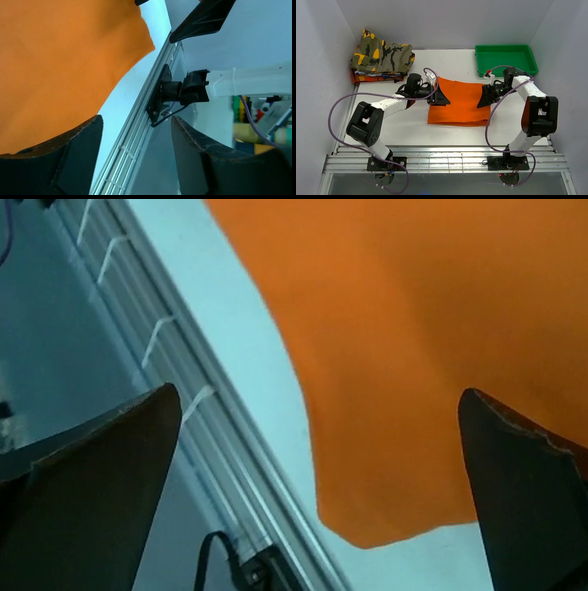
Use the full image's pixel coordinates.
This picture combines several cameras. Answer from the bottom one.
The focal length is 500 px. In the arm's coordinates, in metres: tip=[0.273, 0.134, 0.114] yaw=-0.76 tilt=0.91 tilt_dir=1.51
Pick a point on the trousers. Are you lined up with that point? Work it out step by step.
Trousers: at (466, 224)
Spot straight below the gripper: (432, 357)
Error right in the image ≈ 0.013 m
Error up in the image ≈ 0.052 m
Image right, in the arm's axes = (cos(yaw), sin(yaw)) = (cos(-0.76), sin(-0.76)) = (0.725, -0.689)
Image up, in the arm's axes = (-sin(yaw), cos(yaw)) = (0.689, 0.725)
Move = error right · image right + error up · image up = 0.013 · (0.725, -0.689) + 0.052 · (0.689, 0.725) = (0.045, 0.029) m
Target = tip + move = (0.273, 0.134) + (0.045, 0.029) = (0.318, 0.163) m
Length of the move = √(0.045² + 0.029²) = 0.054 m
Lined up (within 0.02 m)? 0.054 ≥ 0.02, so no
